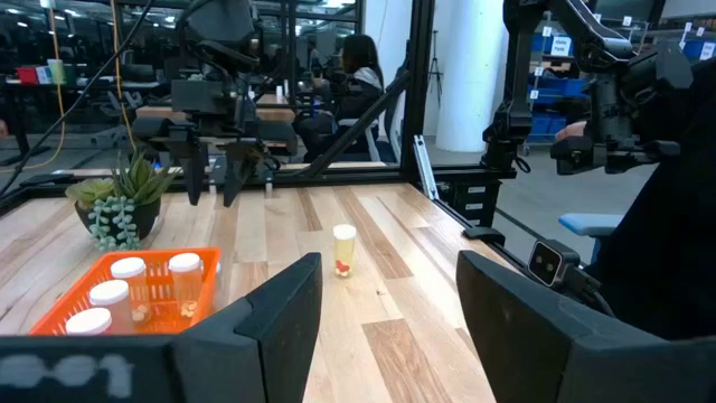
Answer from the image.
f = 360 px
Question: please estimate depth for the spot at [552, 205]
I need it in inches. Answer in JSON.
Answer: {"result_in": 114.3}

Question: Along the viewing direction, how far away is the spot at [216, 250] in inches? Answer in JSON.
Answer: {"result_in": 14.7}

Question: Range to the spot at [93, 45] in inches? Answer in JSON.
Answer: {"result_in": 138.7}

